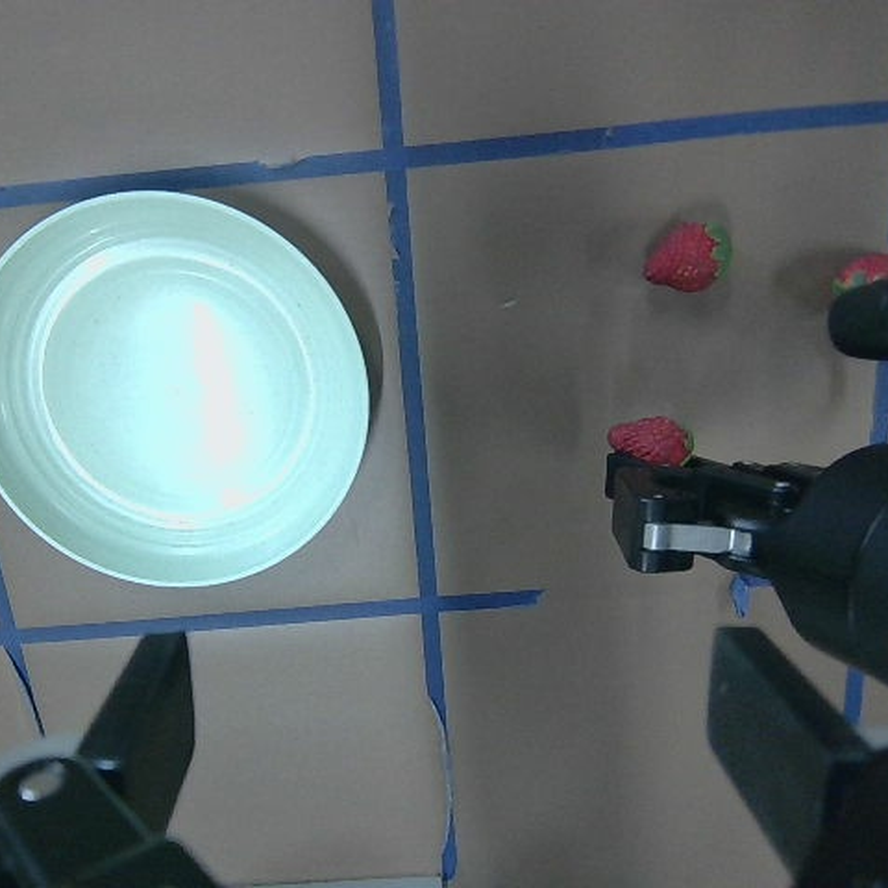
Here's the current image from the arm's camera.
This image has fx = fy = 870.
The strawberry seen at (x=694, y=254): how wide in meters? Approximately 0.034 meters.
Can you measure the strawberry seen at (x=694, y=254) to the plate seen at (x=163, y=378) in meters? Approximately 0.260 meters.
